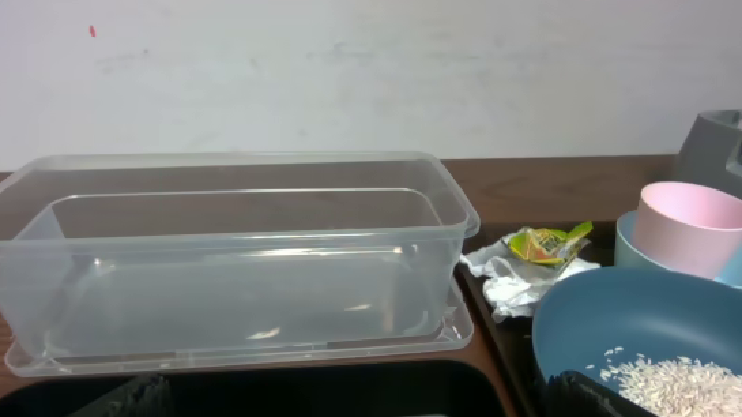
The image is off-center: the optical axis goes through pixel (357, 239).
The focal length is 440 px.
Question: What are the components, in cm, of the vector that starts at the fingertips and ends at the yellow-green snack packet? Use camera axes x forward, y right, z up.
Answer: (25.5, 14.6, 2.8)

